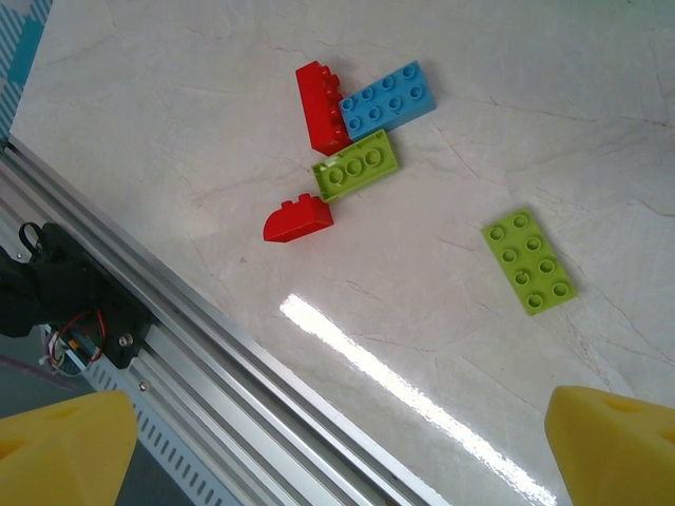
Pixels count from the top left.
Q1. In top-left-origin pixel coordinates, would checking whether the y of the blue brick @ (387,101) is below the y of the flat lime brick @ (531,261) numerically return true?
A1. yes

Q2. Holding the gripper still, which way must the flat lime brick @ (531,261) be shifted, right or left as the camera sees it, to end up at the gripper?
A2. left

Q3. After rotating the image 360 degrees, does the flat lime brick @ (531,261) appear to the left of the blue brick @ (387,101)?
A3. no

